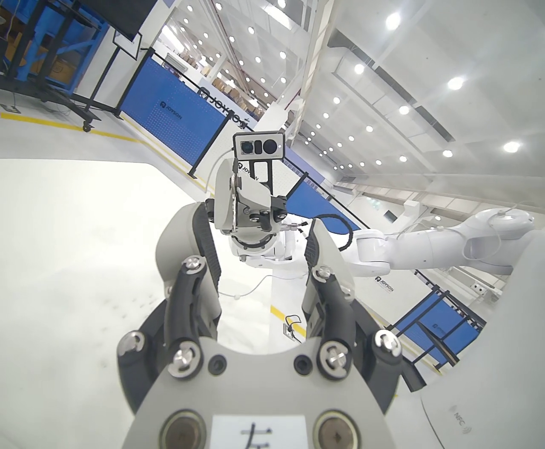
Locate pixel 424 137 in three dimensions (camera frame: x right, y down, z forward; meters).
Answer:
(3.441, -1.883, 4.203)

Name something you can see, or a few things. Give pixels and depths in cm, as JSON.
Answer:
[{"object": "thin bright strip", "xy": [233, 200], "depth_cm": 16.4}]

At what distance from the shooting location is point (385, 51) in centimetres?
314.2

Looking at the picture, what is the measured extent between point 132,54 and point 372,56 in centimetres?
375.4

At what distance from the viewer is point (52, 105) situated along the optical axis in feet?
6.398

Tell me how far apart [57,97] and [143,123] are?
1354 millimetres

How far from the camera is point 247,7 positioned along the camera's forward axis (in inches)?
162.51

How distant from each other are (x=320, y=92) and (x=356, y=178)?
9.496 ft

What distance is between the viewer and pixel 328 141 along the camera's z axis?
6436 mm

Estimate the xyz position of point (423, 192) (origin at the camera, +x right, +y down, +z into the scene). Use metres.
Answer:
(4.308, -0.866, 5.341)

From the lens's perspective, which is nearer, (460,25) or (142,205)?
(142,205)

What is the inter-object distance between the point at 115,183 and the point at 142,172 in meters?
0.163

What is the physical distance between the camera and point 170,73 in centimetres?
287.5

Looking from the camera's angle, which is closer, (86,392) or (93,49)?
(86,392)

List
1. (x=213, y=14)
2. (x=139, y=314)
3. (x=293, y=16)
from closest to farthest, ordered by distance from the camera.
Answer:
(x=139, y=314) → (x=293, y=16) → (x=213, y=14)

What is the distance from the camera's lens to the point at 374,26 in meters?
2.898

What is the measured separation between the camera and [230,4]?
172.52 inches

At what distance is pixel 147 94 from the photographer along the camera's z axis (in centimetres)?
297.8
